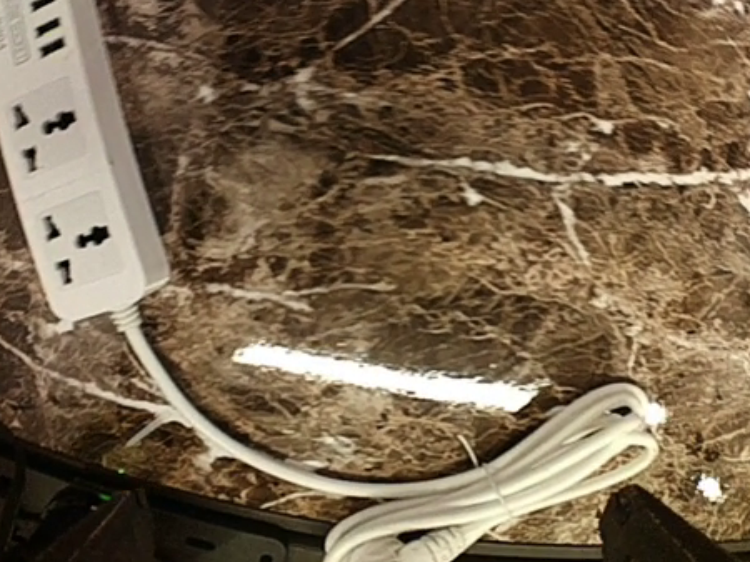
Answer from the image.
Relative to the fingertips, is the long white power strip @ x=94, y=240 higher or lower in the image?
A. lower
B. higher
B. higher
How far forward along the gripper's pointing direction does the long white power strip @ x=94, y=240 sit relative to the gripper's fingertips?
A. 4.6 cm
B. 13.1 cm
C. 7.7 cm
B. 13.1 cm
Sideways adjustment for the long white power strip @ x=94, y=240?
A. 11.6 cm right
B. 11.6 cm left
B. 11.6 cm left
